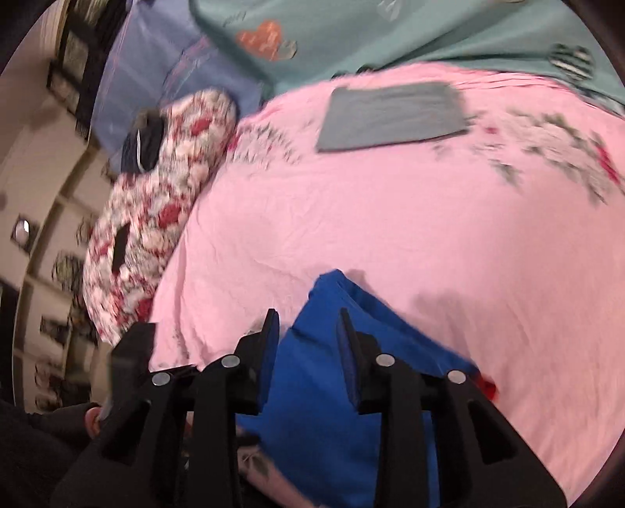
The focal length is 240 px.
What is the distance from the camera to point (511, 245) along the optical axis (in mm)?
196

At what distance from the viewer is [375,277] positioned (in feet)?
0.89

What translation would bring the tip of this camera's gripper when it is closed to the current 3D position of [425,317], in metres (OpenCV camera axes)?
(0.118, 0.028, 0.092)

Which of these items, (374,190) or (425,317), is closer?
(425,317)

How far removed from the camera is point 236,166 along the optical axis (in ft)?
1.86

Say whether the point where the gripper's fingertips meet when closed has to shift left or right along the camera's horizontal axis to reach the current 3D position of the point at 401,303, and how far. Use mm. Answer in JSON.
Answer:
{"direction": "right", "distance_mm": 98}

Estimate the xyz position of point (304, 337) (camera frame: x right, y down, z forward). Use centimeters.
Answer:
(-0.6, 8.8, 24.9)

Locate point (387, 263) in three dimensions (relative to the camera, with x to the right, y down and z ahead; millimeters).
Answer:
(91, 10, 271)

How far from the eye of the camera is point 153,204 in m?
0.53

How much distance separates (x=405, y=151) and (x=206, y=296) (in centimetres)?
42.1

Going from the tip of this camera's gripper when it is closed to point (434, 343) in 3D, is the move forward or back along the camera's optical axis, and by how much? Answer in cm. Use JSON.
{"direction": "forward", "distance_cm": 6.9}

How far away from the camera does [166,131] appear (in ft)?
1.94

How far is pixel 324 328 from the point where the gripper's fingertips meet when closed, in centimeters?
12.5

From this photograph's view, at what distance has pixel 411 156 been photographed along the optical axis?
0.32 meters

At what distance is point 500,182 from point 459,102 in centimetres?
14.9

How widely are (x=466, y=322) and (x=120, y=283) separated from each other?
0.71 metres

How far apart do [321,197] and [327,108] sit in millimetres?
267

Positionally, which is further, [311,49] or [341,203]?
[311,49]

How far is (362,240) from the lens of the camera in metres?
0.30

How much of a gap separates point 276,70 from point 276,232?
52.9 cm

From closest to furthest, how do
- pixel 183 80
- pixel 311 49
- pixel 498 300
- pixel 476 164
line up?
pixel 498 300, pixel 476 164, pixel 311 49, pixel 183 80

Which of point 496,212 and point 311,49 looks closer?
point 496,212

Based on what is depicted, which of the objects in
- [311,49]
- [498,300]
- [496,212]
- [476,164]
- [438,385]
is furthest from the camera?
[311,49]

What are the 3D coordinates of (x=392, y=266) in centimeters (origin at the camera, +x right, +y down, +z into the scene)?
(9.6, 1.3, 26.7)

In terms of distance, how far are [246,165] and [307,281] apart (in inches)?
14.57

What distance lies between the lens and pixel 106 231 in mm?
599

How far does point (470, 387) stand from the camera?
5.7 cm
